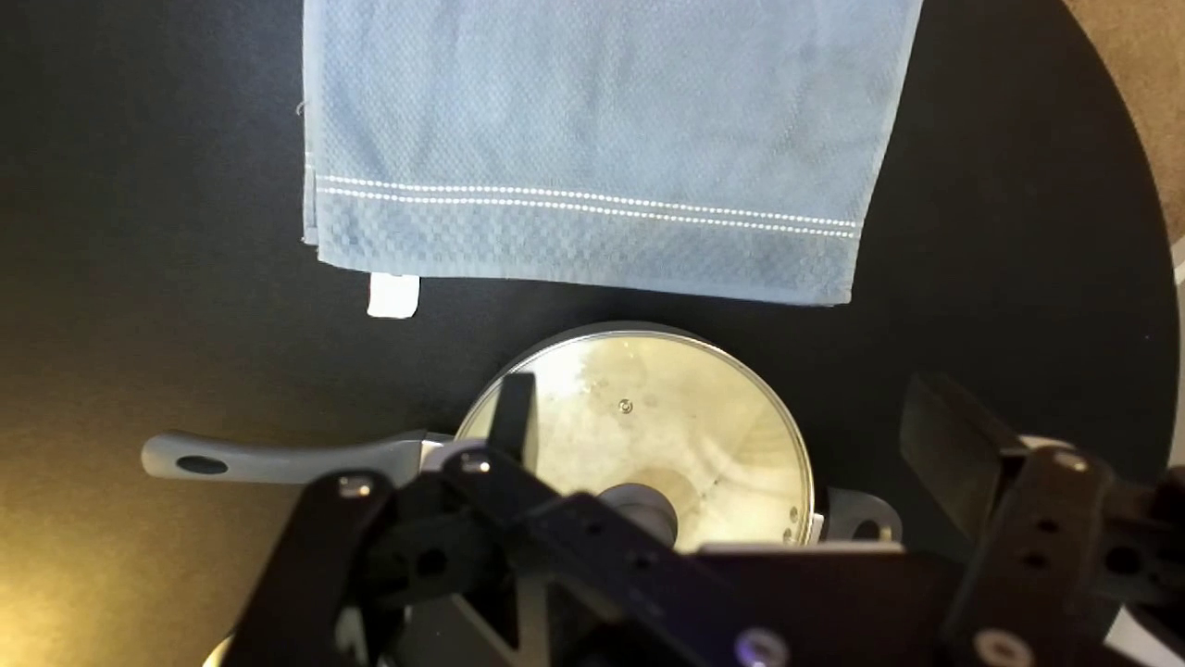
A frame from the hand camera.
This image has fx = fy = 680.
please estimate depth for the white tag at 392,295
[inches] Around 20.6 in.
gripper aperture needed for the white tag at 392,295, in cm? Best guess: 3.8 cm.
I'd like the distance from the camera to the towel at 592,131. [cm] Maybe 50.1 cm.
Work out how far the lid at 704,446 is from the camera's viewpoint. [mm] 487 mm or so.
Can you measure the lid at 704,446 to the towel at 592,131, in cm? ~24.4 cm
